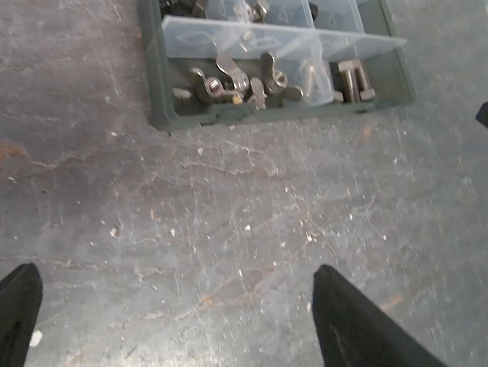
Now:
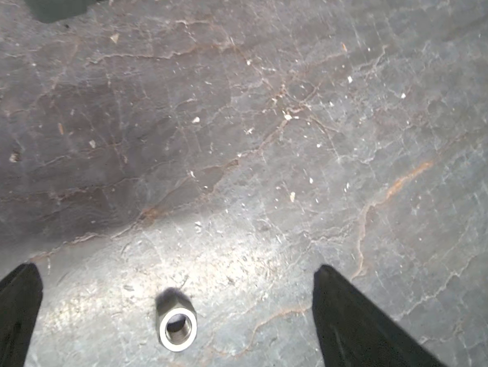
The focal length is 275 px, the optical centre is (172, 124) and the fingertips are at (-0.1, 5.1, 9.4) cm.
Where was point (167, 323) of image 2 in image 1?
out of view
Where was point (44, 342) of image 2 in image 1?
out of view
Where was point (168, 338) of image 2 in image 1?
out of view
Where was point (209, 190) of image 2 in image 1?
[251, 290]
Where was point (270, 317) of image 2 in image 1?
out of view
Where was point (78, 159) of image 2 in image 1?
[160, 243]
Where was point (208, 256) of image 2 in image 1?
[245, 350]
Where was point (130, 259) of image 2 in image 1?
[186, 343]
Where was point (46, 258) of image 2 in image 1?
[122, 329]
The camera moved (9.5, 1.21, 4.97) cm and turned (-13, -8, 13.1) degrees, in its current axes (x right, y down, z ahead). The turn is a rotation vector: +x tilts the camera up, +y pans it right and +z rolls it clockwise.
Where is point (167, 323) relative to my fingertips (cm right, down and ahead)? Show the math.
Same point in image 1: out of view, so can't triangulate
Estimated depth: about 16.5 cm
Right of the camera: about -0.4 cm
Down from the camera: about 11.1 cm
Offset = (right, down, depth) - fingertips = (-0.4, 11.1, 16.5) - (-0.1, 5.1, 9.4) = (-0.3, 6.0, 7.1) cm
Between the fingers? no
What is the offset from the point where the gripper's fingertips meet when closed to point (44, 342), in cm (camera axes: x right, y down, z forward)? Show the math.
Same point in image 1: out of view, so can't triangulate
Estimated depth: about 16.1 cm
Right of the camera: about -7.5 cm
Down from the camera: about 11.9 cm
Offset = (right, down, depth) - fingertips = (-7.5, 11.9, 16.1) - (-0.1, 5.1, 9.4) = (-7.4, 6.8, 6.7) cm
Between the fingers? no
